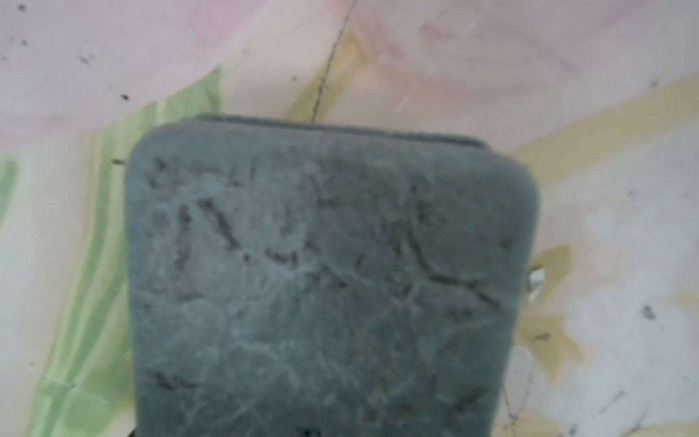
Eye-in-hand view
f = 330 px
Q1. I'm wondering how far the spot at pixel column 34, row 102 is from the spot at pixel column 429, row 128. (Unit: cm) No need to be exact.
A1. 9 centimeters

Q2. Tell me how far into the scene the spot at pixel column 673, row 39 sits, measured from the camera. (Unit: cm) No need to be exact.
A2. 9 centimeters

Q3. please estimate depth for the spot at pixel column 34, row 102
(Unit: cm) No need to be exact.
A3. 7 centimeters

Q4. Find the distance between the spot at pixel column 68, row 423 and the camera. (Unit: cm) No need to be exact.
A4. 8 centimeters

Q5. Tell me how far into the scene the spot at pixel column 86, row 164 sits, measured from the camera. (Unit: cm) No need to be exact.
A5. 7 centimeters

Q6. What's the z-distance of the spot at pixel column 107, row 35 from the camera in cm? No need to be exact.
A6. 7 centimeters

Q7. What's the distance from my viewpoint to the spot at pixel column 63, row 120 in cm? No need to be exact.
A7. 7 centimeters

